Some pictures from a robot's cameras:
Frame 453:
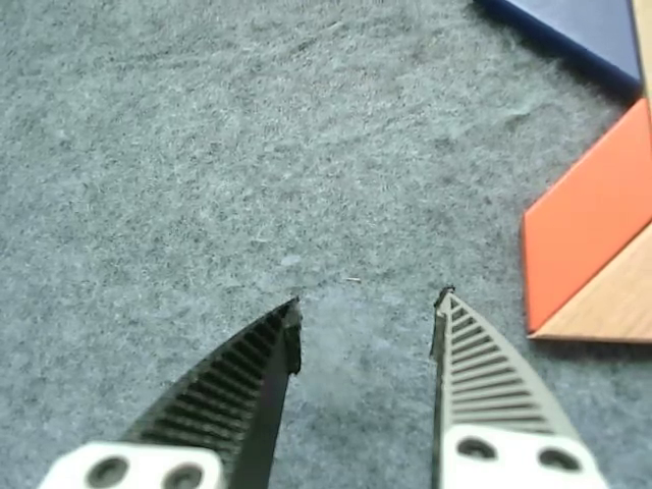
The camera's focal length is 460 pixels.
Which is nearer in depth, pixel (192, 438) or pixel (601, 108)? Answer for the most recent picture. Pixel (192, 438).
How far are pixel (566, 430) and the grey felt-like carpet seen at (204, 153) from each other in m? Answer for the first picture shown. Approx. 0.149 metres.
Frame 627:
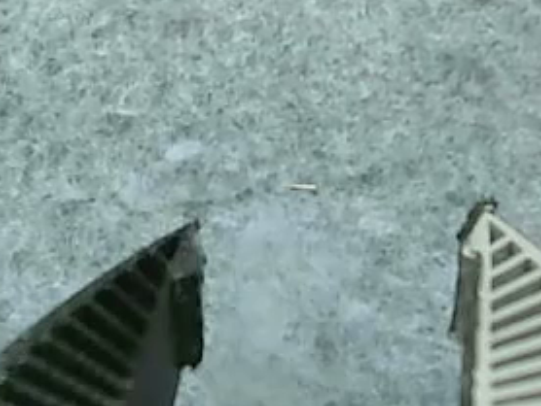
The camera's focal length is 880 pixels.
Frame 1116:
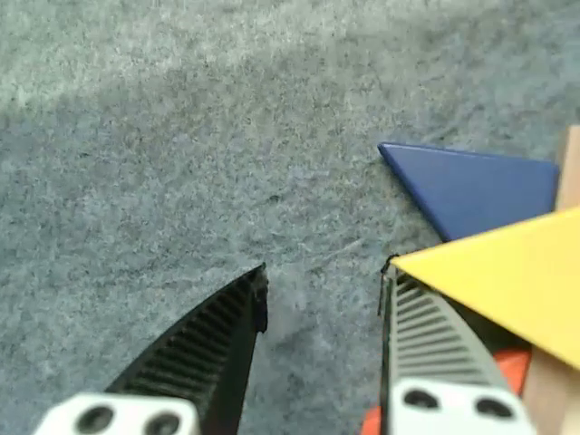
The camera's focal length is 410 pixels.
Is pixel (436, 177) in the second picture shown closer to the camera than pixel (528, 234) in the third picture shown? Nope.
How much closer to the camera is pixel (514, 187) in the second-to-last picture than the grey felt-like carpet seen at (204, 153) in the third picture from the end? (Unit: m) 0.034 metres.
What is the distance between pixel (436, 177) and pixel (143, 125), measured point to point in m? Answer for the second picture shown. Approx. 0.054 metres.
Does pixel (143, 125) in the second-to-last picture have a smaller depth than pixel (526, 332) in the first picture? Nope.
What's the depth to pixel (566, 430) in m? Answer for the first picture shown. Approx. 0.081 metres.
